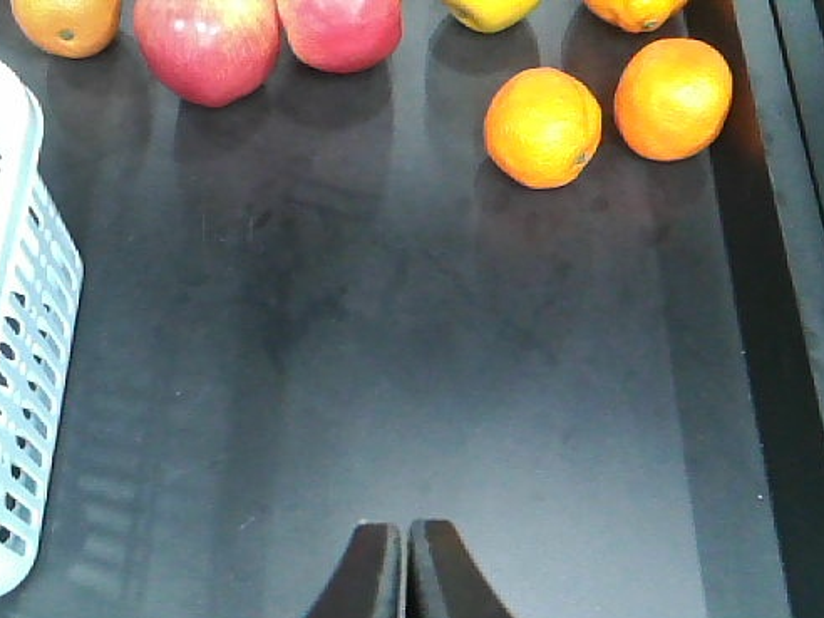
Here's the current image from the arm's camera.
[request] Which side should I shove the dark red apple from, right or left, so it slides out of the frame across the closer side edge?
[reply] Right
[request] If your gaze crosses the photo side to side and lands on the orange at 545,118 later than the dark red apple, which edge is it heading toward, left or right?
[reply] Right
